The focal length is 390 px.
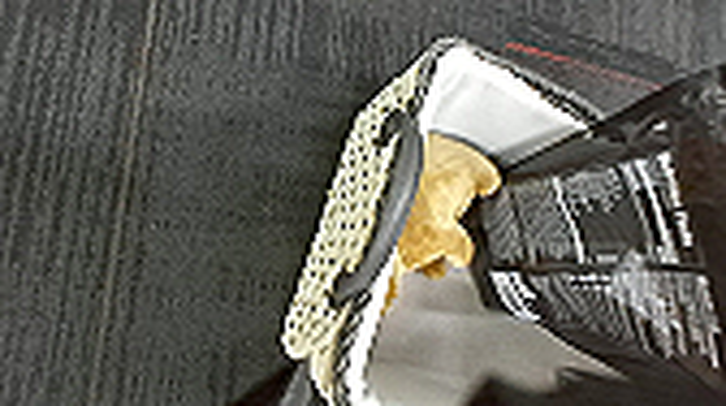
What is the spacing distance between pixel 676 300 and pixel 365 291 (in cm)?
22.1

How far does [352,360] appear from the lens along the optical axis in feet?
0.827

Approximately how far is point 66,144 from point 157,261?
13.5 centimetres

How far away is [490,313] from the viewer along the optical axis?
47.3cm

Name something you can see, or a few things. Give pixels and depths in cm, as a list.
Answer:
- basket [356,226]: 31.1 cm
- dark printed pouch [585,248]: 32.0 cm

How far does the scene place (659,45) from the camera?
631 mm

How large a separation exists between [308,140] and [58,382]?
326 mm

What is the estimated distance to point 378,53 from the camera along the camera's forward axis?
0.464m

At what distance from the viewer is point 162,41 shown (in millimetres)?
389

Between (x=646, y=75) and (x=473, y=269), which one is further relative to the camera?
(x=646, y=75)

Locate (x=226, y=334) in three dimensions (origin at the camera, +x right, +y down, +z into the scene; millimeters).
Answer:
(-132, 122, 391)

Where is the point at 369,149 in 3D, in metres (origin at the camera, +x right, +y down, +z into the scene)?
(0.010, -0.058, 0.347)

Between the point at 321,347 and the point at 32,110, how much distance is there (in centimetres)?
33.9

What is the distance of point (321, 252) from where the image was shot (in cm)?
37.3

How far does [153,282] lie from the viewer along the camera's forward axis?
372 millimetres

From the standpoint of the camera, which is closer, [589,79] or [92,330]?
[92,330]

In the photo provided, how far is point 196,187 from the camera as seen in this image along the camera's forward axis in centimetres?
39.0
